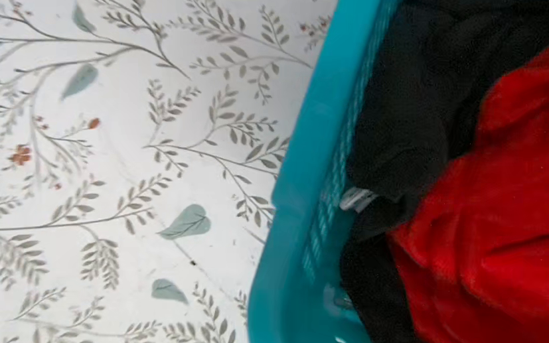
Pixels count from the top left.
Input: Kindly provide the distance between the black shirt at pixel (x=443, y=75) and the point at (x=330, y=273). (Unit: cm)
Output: 11.6
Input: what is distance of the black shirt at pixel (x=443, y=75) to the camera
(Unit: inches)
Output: 9.8
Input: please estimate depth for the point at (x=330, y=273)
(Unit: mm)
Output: 264
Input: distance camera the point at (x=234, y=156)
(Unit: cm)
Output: 28.2
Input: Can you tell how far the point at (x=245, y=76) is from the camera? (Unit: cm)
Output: 29.7
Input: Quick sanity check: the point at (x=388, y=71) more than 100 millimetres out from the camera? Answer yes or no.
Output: Yes
